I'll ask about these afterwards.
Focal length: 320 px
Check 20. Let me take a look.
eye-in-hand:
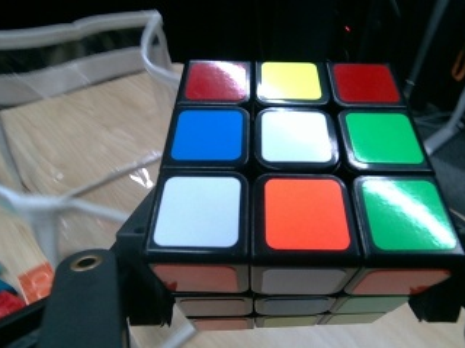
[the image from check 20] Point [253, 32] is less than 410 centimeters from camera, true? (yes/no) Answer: Yes
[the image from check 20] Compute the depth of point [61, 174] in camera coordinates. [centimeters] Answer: Around 46 centimeters
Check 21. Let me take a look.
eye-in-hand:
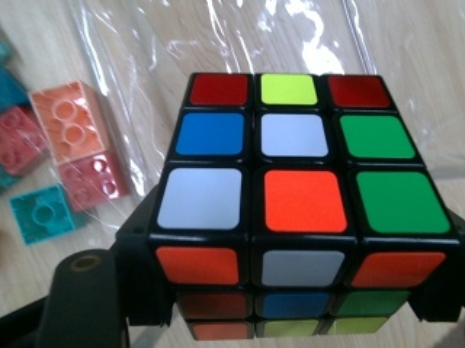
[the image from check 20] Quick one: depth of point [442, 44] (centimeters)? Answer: Around 169 centimeters
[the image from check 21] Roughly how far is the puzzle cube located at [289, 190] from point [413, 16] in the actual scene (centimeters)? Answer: Around 24 centimeters
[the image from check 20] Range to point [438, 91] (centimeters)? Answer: Around 186 centimeters
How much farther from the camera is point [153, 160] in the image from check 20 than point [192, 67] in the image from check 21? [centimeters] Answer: 24 centimeters
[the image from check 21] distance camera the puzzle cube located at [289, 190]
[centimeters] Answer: Around 7 centimeters
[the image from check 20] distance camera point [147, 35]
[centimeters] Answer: Around 30 centimeters
